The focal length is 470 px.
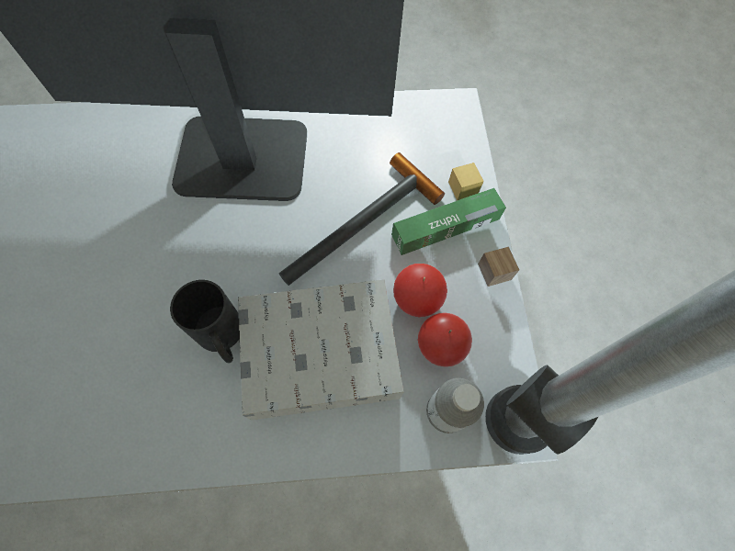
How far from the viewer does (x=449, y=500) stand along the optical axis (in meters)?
1.18

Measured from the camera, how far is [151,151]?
835 mm

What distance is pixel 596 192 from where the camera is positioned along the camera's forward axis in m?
1.56

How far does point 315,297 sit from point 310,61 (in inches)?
12.61

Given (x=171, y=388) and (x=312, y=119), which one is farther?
(x=312, y=119)

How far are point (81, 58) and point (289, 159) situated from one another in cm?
32.7

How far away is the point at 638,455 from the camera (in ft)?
4.05

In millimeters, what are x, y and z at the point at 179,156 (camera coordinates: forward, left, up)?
(821, 328, 207)

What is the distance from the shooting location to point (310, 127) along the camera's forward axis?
34.14 inches

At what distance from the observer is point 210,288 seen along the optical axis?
2.135 feet

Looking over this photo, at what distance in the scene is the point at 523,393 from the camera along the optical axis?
0.53m

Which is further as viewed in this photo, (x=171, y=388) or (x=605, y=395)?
(x=171, y=388)

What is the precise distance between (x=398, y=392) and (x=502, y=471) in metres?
0.75

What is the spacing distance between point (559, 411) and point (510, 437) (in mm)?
152

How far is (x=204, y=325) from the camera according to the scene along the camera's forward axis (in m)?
0.71

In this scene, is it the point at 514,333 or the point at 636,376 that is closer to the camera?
the point at 636,376

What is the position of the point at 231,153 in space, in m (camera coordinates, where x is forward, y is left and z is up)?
(0.774, 0.224, 0.200)
